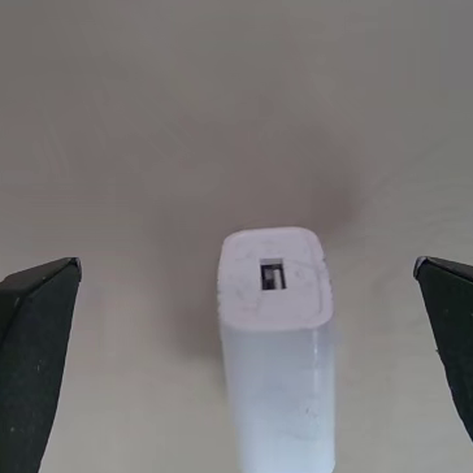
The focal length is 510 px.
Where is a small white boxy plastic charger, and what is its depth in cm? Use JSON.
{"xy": [277, 364], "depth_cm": 10.4}
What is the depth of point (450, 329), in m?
0.091
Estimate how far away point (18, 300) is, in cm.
7.4
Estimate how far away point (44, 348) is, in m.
0.082
